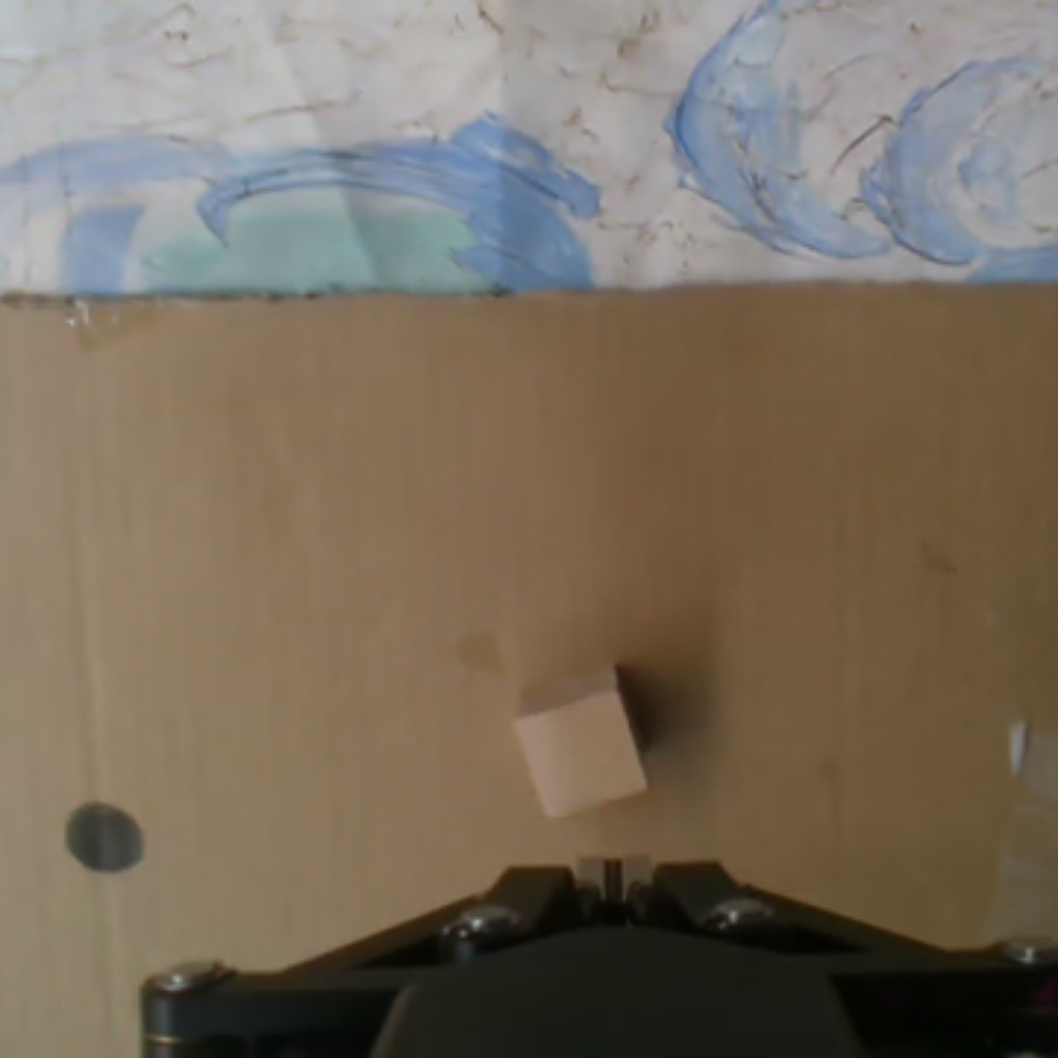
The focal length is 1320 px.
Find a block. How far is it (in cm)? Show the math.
Pixel: (574, 718)
Edge pixels: (559, 678), (596, 803)
Size in the image = √((596 − 559)² + (803 − 678)²) = 130 px
True size ≈ 3.7 cm
Depth = focal length × true size ÷ size in the image = 1320 × 3.7 ÷ 130 = 37.6 cm
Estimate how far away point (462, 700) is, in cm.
39.1
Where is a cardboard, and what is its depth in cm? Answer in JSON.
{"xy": [163, 559], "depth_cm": 38.1}
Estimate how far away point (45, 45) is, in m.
0.36
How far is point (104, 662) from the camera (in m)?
0.38
